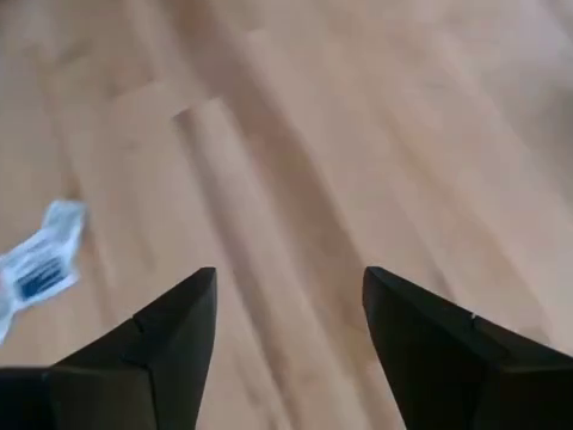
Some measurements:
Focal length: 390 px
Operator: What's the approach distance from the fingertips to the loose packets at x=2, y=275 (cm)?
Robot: 16.3
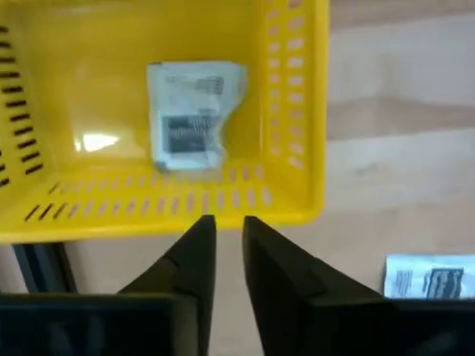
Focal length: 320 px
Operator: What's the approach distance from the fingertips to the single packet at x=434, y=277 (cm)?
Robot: 7.5
